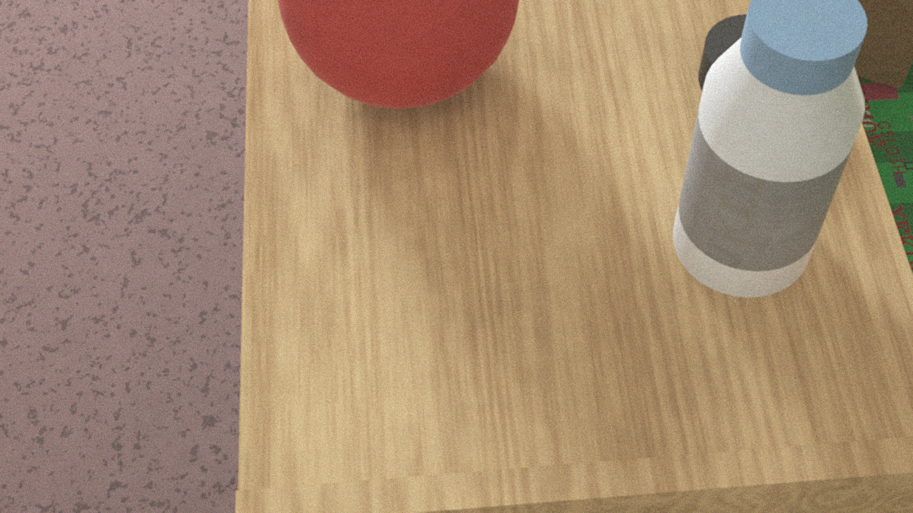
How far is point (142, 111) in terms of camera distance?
169.5 centimetres

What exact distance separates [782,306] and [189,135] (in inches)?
53.96

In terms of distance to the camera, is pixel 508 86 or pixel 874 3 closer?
pixel 508 86

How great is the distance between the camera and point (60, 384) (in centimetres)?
146.4

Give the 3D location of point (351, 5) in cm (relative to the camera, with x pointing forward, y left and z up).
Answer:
(38.3, 3.2, 7.7)

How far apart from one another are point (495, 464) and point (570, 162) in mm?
114

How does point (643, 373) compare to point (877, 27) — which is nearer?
point (643, 373)

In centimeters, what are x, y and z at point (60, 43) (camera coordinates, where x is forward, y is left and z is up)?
(176.9, 55.8, 30.2)

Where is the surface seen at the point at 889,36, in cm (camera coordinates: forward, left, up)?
(76.3, -26.3, 13.4)

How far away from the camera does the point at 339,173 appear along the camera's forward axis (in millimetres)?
422

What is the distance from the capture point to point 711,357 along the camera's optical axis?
0.380 meters

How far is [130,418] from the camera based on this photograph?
1437 millimetres

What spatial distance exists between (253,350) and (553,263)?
0.098 metres

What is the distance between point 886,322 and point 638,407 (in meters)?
0.084

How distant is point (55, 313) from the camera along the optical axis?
1.519m

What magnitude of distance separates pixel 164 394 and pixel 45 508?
180 mm

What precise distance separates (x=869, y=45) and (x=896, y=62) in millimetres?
21

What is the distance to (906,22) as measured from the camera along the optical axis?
2.457ft

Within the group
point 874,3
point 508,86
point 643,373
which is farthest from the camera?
point 874,3

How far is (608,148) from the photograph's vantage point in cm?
42.6

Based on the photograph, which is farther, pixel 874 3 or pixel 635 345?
pixel 874 3

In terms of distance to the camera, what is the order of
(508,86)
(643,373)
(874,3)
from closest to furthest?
(643,373) < (508,86) < (874,3)

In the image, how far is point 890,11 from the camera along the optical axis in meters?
0.748
